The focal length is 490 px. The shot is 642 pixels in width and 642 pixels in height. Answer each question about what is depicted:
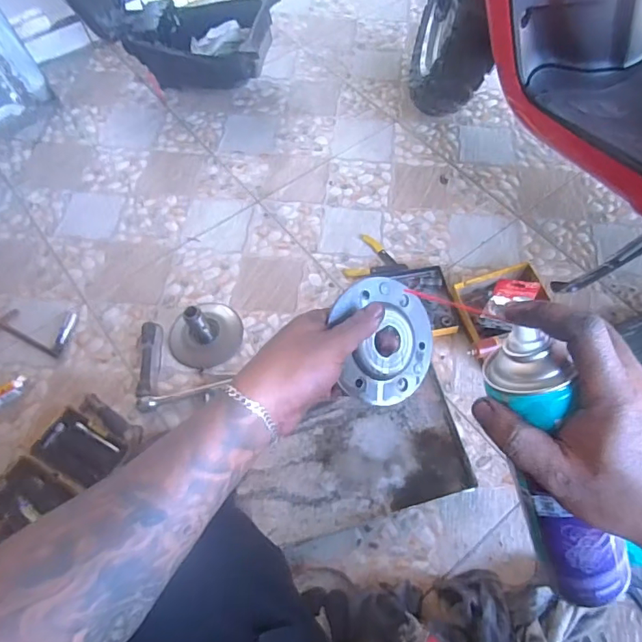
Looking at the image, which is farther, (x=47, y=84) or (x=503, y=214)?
(x=47, y=84)

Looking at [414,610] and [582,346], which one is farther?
[414,610]

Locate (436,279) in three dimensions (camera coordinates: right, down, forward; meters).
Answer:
(0.234, -0.082, 0.961)

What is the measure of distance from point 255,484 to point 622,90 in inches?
34.15

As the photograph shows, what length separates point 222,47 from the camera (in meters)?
1.268

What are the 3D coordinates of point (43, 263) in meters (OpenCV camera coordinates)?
(-0.561, -0.117, 1.102)

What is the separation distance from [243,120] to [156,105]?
241 mm

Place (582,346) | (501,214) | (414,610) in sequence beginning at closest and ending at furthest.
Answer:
(582,346) < (414,610) < (501,214)

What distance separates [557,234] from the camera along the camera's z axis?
1.000 m

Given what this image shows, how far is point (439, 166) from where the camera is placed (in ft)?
3.659

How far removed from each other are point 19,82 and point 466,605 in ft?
4.864

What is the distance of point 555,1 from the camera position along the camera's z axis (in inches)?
27.79

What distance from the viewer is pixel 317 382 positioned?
35.5 cm

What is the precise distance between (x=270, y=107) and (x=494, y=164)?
1.899ft

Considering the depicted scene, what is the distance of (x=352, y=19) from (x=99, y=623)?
158.1 centimetres

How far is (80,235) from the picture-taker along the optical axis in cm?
114.0

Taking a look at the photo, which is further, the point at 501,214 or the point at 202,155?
the point at 202,155

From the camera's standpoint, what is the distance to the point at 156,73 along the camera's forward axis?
131.7 cm

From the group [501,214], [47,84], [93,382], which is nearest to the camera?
[93,382]

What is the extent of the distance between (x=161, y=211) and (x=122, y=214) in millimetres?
83

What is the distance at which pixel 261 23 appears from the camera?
1230 millimetres

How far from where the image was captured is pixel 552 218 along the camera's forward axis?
40.28 inches

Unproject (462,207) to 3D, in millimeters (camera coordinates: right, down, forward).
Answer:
(317, -250, 1070)
